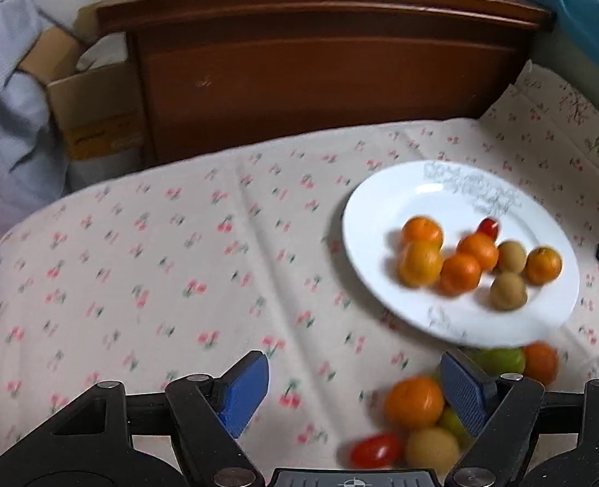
the tan fruit seen at [431, 448]-to-white plate seen at [382, 205] depth gap (centimeters)	15.2
more remote of the red cherry tomato seen at [488, 225] and point [80, 119]	point [80, 119]
est. distance the brown wooden cabinet seen at [322, 62] to the white plate seen at [382, 205] (centimeters)	16.7
point [417, 128] distance from the red cherry tomato seen at [488, 225] (centimeters)	16.8
